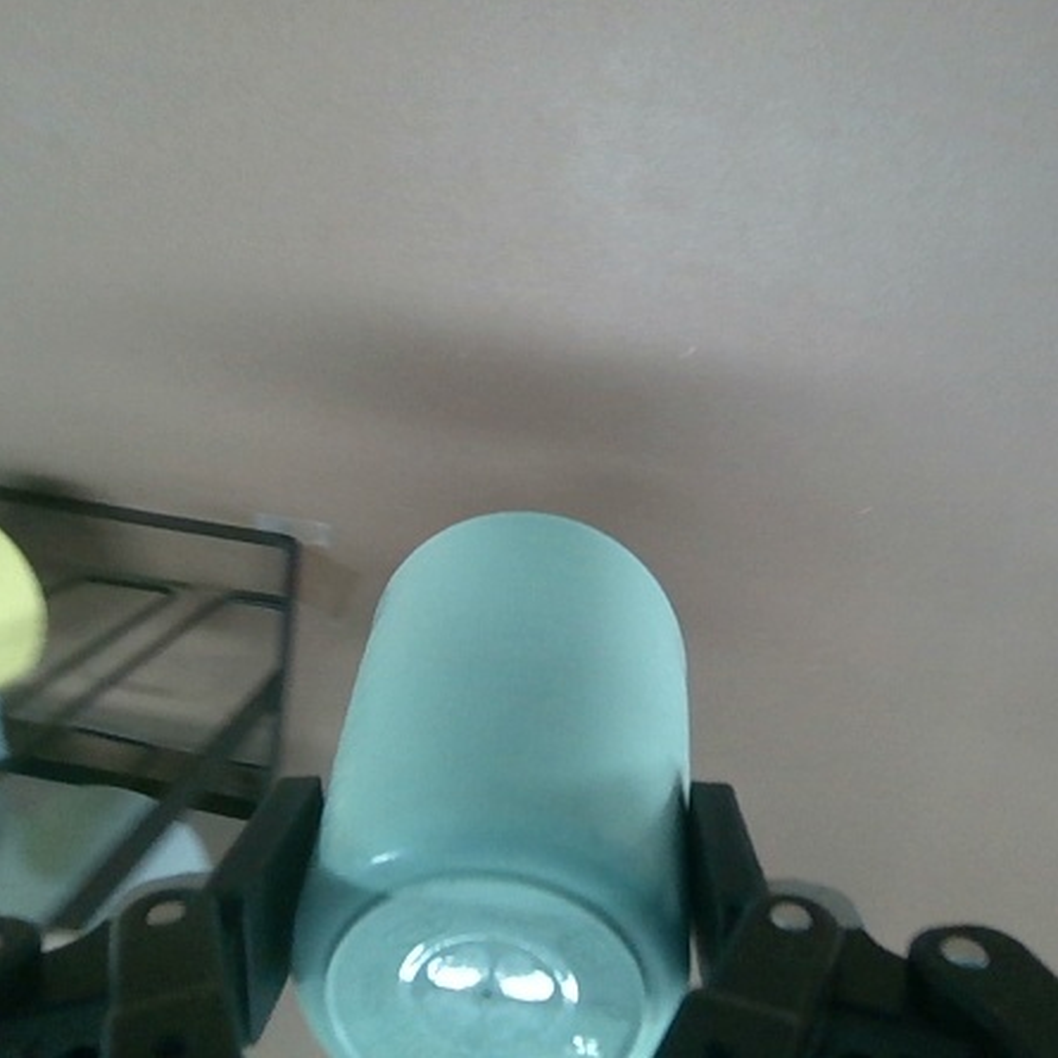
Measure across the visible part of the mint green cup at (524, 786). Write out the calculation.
Real size ≈ 5.6 cm
Edges: (331, 784), (685, 788)
Size in the image = √((685 - 331)² + (788 - 784)²) = 354 px
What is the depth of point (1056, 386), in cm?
35.7
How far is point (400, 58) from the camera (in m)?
0.34
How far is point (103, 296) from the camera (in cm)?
36.6
